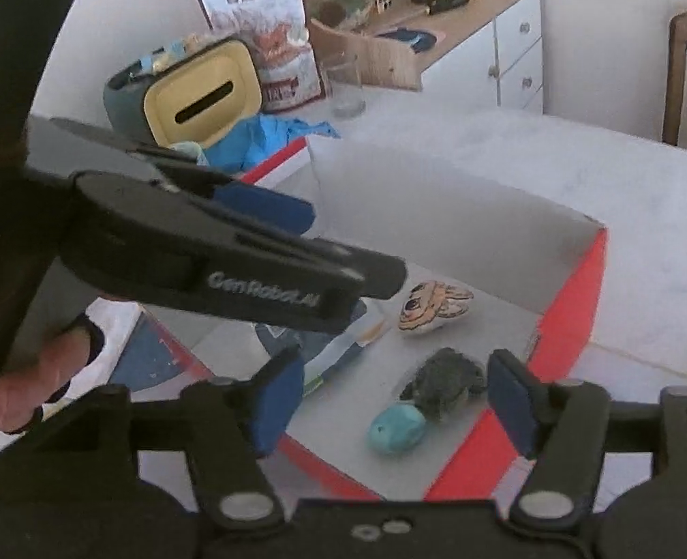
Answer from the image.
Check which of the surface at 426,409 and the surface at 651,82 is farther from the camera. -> The surface at 651,82.
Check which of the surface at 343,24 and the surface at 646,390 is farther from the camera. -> The surface at 343,24.
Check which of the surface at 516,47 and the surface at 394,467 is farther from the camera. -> The surface at 516,47.
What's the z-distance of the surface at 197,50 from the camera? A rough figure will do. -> About 23 in.
